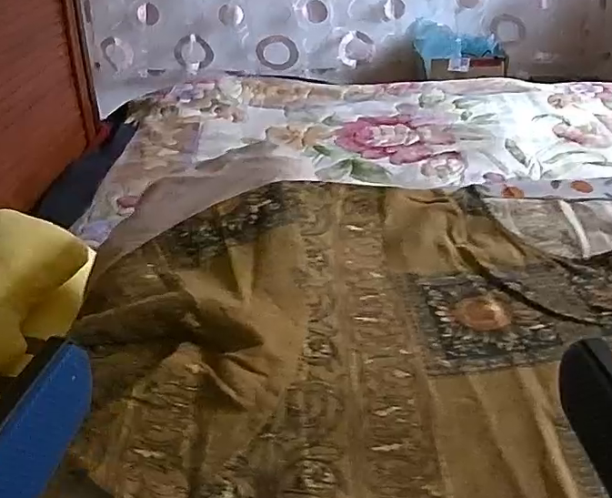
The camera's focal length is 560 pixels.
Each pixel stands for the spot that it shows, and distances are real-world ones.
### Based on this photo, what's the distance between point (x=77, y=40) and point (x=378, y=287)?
I'd say 1060 millimetres.

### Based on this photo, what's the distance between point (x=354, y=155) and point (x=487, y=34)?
I'd say 1220 millimetres.

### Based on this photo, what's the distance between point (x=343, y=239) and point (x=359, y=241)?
I'd say 12 millimetres.

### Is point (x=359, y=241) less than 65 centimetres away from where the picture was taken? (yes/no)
Yes.

